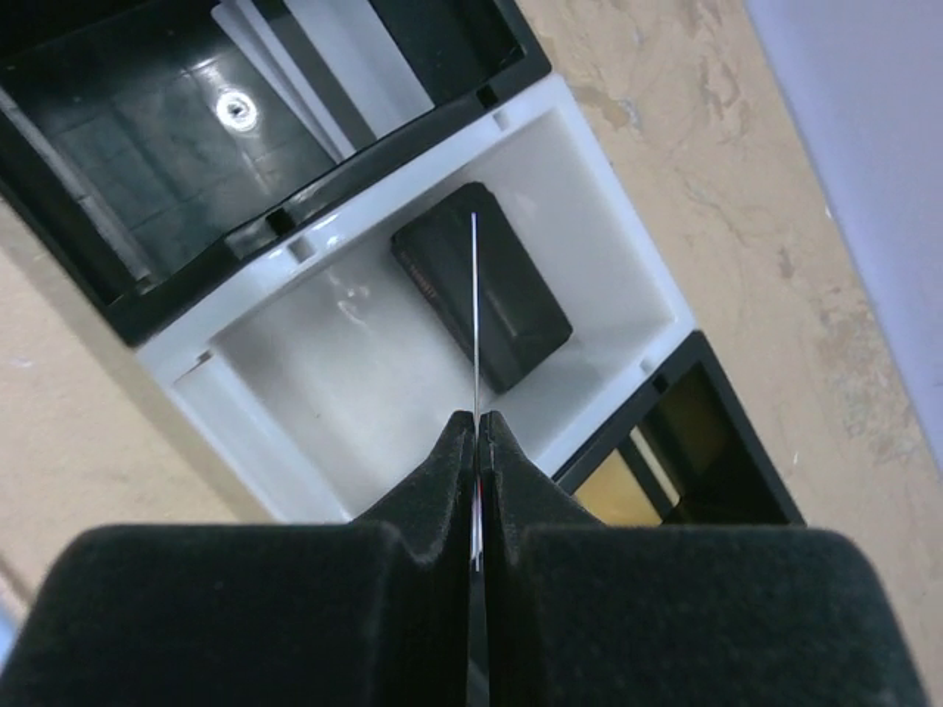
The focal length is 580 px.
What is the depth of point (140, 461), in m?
0.22
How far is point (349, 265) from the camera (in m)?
0.26
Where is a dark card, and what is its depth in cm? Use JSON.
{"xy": [516, 315], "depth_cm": 28.3}
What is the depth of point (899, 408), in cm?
46.2
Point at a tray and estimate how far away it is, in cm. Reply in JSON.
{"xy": [295, 265], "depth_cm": 17.2}
